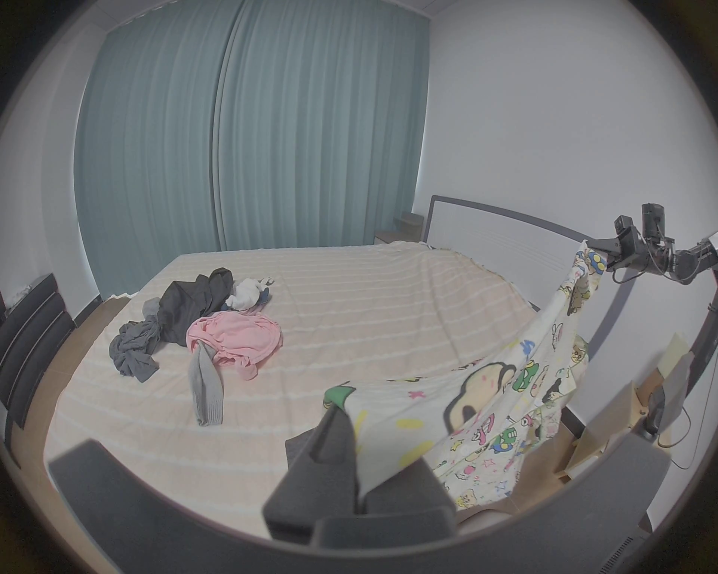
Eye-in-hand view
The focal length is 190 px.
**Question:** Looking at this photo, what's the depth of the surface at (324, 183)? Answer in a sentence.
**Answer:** The camera is 1.44 m from the surface at (324, 183).

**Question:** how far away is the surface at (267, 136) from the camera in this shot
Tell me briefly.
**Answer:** Maybe 1.11 m.

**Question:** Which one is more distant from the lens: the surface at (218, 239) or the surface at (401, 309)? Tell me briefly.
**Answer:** the surface at (218, 239)

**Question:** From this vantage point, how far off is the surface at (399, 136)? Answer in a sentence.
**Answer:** The surface at (399, 136) sits about 1.44 m away.

